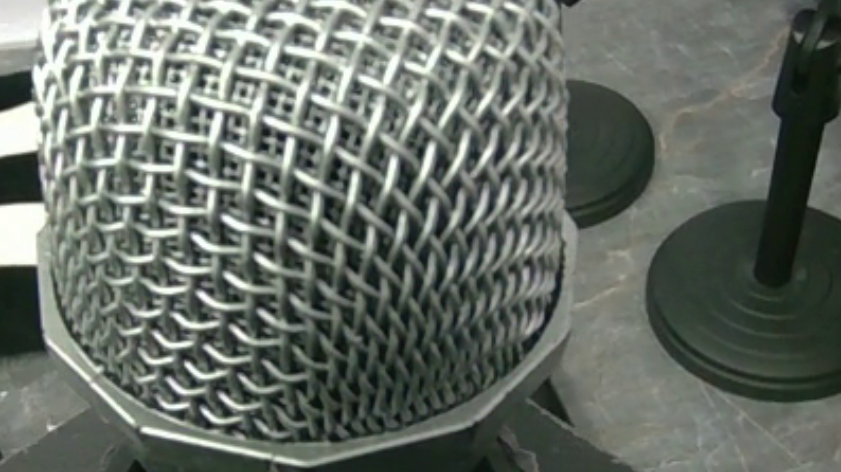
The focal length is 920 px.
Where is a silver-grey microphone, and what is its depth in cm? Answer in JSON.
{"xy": [308, 236], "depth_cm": 6.7}
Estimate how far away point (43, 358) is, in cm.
52.7
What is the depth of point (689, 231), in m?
0.46
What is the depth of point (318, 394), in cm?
7.3
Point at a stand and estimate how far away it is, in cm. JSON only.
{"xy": [776, 299], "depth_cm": 42.1}
